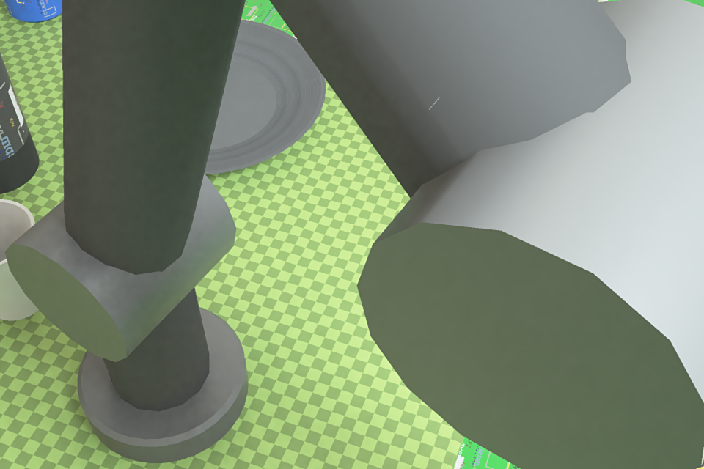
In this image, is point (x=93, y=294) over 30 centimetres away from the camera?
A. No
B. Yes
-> B.
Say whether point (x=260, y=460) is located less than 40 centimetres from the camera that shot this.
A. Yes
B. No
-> B.
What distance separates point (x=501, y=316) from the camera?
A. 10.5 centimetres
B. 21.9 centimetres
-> B.
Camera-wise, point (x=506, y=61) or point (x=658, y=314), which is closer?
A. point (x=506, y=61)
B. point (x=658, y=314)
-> B.
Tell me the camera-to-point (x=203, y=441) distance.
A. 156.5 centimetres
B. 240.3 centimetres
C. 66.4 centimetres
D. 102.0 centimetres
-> C.
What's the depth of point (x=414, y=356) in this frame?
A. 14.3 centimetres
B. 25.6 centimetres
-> B.
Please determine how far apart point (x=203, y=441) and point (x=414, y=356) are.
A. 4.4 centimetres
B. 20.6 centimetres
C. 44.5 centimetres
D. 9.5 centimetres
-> C.
